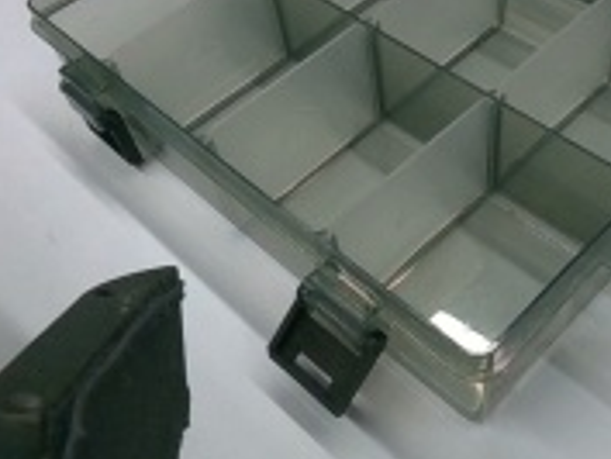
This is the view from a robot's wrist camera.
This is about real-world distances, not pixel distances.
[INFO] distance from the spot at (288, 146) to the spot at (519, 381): 10cm.
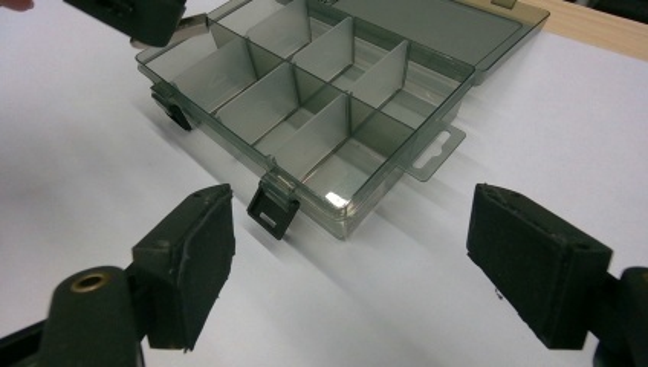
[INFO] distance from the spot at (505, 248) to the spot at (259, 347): 13cm.
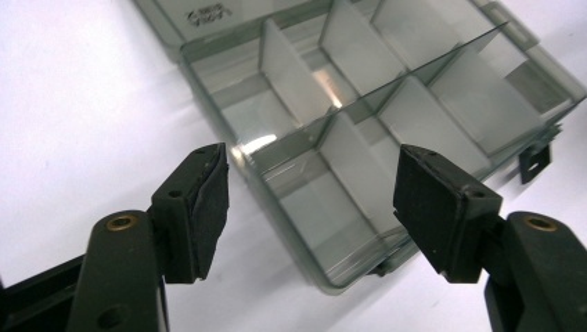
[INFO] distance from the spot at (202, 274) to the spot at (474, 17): 23cm.
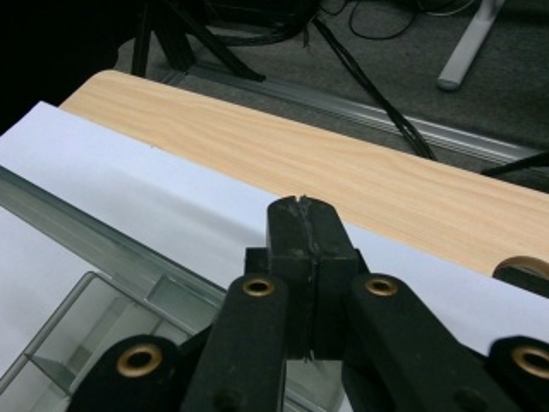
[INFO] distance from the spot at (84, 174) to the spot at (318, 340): 36cm.
